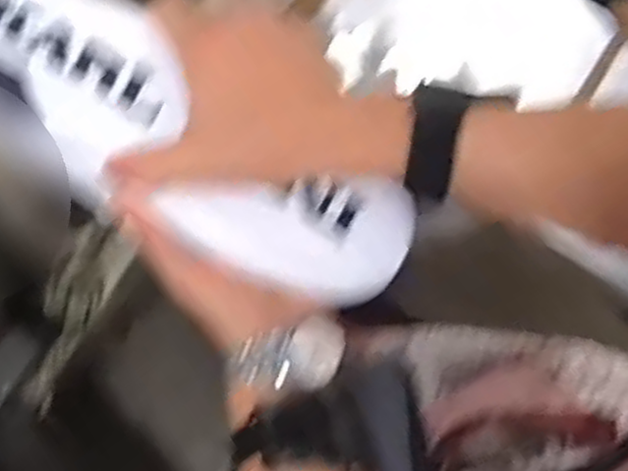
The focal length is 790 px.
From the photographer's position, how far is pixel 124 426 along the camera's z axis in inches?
51.59

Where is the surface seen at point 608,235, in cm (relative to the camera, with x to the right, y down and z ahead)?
(13.1, -0.2, 39.4)

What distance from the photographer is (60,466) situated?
3.972ft

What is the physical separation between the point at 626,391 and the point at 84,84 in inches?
15.42

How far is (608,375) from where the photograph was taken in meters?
0.575

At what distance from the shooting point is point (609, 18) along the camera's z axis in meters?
0.841

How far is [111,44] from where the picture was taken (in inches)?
16.30

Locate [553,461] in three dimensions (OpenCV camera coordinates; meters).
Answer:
(0.132, 0.127, 0.505)

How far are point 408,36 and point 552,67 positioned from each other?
149mm

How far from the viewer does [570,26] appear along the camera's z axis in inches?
33.49

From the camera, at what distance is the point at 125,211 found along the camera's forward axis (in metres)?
0.428

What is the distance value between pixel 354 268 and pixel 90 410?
37.51 inches

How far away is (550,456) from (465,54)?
1.637 feet

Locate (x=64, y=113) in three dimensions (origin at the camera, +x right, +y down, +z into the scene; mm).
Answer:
(-136, -66, 409)

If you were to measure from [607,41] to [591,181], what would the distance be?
1.710ft

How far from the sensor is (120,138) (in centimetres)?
41.7

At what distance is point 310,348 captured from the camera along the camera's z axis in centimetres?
44.6

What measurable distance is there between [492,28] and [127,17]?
1.799 ft
